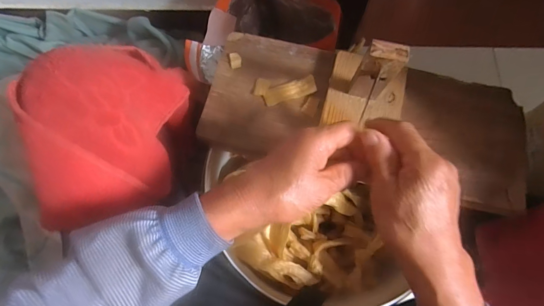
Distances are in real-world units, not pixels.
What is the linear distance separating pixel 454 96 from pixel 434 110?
33 millimetres

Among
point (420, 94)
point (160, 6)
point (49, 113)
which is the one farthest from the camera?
point (160, 6)

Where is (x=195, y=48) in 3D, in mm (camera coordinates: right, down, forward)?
(-136, -186, 585)

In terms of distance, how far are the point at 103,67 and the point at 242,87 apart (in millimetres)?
163

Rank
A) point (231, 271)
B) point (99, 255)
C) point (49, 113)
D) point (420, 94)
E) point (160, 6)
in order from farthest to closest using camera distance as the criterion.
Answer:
point (160, 6), point (420, 94), point (231, 271), point (49, 113), point (99, 255)

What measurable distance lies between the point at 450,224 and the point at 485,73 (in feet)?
2.329

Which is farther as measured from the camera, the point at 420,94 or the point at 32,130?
the point at 420,94

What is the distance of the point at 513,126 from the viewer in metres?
0.397

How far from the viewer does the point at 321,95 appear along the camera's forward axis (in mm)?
413

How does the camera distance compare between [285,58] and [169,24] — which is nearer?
[285,58]

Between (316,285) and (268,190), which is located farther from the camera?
(316,285)

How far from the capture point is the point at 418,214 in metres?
0.246

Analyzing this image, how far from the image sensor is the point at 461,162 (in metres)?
0.393

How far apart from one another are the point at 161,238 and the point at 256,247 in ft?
0.672

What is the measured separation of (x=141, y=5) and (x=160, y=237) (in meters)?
0.613

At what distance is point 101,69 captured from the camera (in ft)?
1.017

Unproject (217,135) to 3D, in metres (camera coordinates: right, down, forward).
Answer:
(-0.067, -0.021, 0.403)

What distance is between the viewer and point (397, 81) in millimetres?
406

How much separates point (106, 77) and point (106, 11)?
54.2cm

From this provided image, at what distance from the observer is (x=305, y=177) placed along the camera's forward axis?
26.0 centimetres

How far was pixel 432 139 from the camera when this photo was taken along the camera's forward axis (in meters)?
0.397

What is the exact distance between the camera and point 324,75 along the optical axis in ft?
1.399

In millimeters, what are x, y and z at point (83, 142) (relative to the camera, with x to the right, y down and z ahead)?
(-168, -9, 295)
